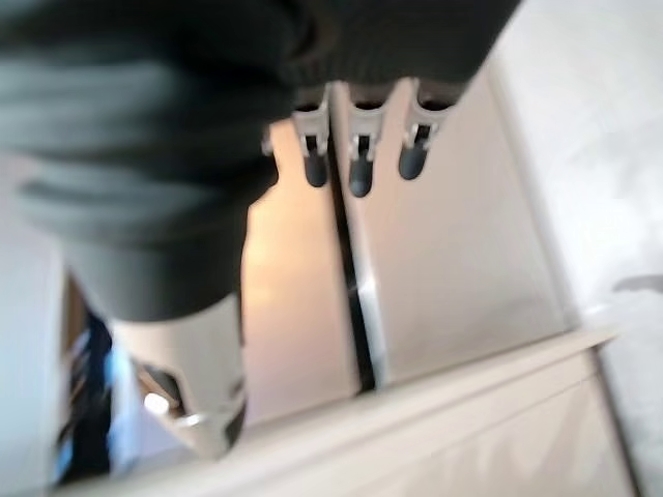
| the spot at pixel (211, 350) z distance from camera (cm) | 7.6 |
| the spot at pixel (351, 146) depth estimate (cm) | 15.7 |
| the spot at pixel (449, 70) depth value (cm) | 7.9 |
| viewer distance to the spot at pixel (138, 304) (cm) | 6.2 |
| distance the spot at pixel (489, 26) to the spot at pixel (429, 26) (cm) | 1.2 |
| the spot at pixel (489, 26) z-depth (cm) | 6.6 |
